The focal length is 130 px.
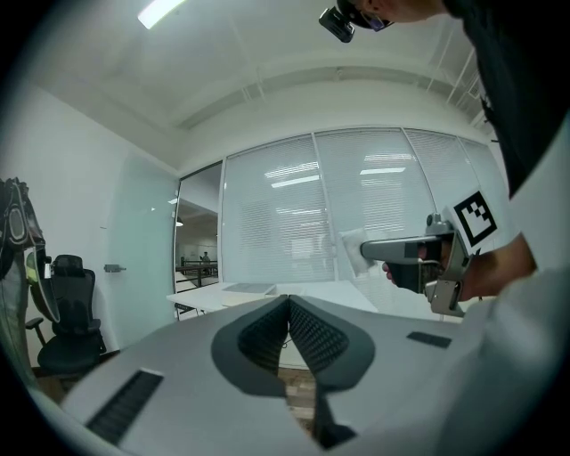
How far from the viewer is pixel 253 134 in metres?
1.474

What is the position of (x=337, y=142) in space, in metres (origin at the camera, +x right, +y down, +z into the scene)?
(0.533, -0.879, 1.208)

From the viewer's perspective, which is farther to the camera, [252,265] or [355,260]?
[252,265]

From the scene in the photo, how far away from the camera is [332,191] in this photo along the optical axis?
1.139 meters

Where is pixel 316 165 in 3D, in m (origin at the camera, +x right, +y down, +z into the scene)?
(0.293, -0.608, 1.221)

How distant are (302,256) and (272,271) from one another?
30.1cm

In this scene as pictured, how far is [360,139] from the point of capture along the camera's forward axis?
45.67 inches

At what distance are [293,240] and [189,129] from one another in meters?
2.947

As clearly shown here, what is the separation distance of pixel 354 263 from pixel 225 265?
1.332 metres

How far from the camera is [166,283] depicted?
131.9cm

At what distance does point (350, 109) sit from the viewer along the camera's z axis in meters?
1.232

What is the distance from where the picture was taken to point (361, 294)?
64.2 cm

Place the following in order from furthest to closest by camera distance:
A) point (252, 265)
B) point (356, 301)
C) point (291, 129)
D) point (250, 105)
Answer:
point (250, 105) → point (291, 129) → point (252, 265) → point (356, 301)

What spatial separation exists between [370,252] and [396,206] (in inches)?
47.04

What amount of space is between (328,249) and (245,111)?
2.265 metres

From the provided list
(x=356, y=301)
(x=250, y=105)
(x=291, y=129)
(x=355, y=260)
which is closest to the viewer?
(x=355, y=260)

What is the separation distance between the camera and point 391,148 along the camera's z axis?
106.3cm

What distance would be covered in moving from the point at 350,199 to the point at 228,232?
1.212 metres

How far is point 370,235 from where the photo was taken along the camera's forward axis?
1.001m

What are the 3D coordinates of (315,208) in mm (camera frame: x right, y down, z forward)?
(256, -165, 1152)

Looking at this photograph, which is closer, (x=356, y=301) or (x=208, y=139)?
(x=356, y=301)

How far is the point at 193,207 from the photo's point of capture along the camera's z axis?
7.834ft

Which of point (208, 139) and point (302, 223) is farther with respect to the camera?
point (208, 139)
